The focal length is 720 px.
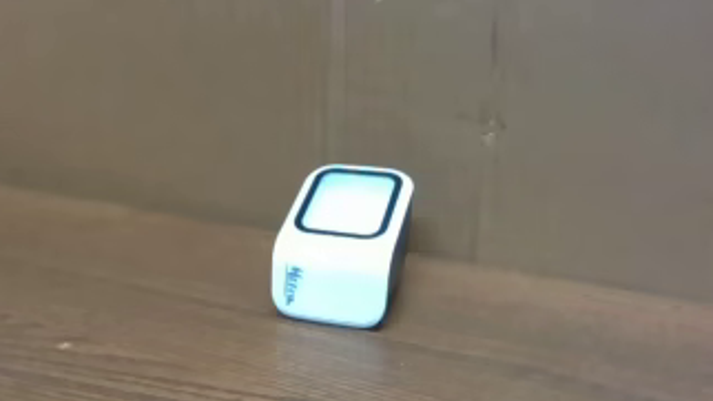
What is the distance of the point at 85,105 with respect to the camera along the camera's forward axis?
80.2 cm

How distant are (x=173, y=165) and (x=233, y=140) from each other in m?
0.086

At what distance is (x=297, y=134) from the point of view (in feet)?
2.285

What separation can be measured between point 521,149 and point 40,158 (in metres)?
0.577

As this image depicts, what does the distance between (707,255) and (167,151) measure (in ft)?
1.699

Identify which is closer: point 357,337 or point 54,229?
point 357,337

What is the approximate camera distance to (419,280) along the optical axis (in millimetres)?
619

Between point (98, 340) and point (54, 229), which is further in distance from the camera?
point (54, 229)

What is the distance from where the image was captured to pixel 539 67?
0.596m

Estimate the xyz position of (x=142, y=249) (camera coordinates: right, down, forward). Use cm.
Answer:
(-20.6, 4.6, 67.2)

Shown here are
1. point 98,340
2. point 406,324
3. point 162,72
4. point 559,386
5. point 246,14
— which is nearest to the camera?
point 559,386

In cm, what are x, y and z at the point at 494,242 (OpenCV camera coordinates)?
(11.9, 3.8, 65.0)

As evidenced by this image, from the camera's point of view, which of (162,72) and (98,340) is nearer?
(98,340)

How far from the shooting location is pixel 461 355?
503 mm

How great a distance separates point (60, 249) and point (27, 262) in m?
0.038

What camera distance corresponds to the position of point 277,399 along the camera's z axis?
44.3 centimetres

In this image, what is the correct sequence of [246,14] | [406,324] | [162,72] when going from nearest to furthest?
1. [406,324]
2. [246,14]
3. [162,72]

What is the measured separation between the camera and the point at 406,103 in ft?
2.117

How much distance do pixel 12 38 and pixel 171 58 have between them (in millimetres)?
237

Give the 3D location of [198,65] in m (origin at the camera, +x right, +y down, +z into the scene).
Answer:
(-0.159, -0.134, 0.721)

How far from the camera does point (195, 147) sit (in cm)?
75.0

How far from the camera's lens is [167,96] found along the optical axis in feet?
2.453

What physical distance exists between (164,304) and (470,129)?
29.4cm
